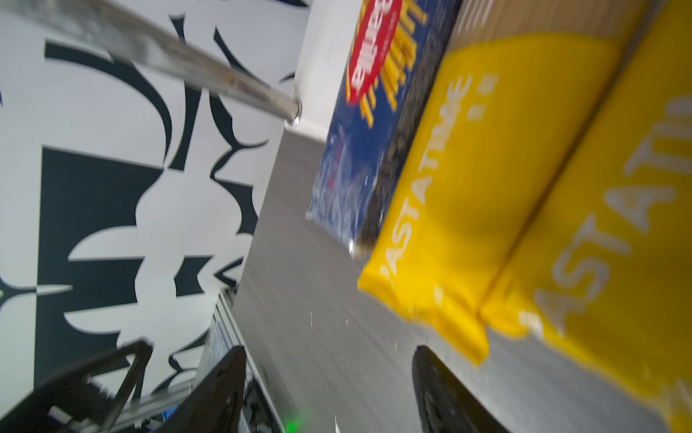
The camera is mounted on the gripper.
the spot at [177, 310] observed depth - 21 in
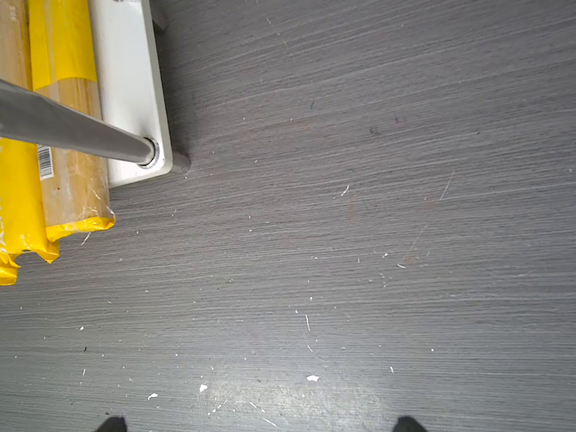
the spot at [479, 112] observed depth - 13 in
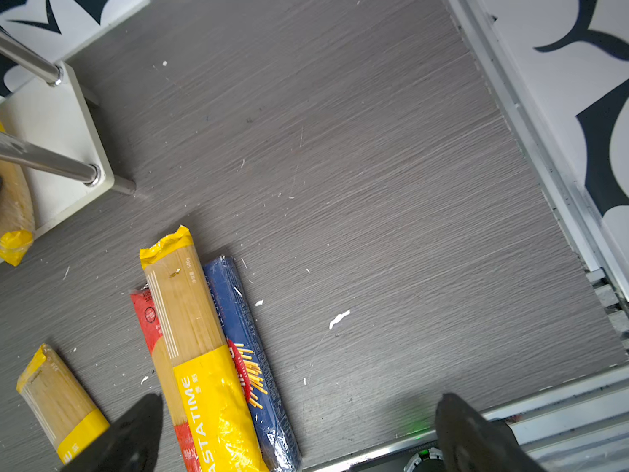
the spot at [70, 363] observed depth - 18 in
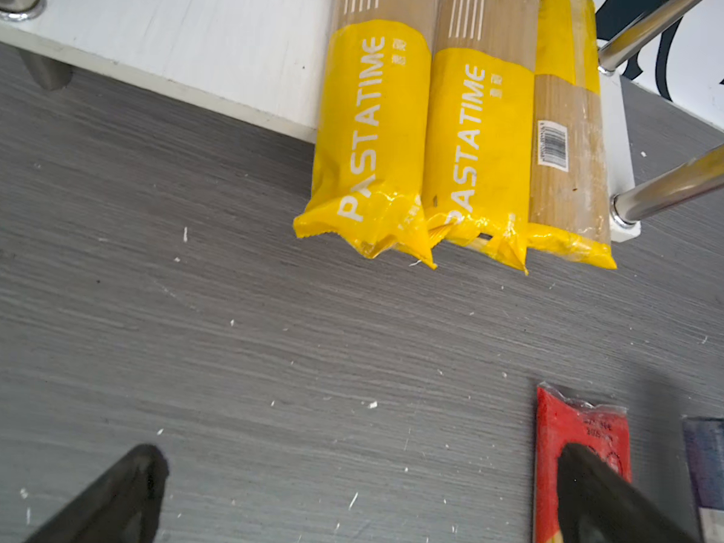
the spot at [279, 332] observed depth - 11 in
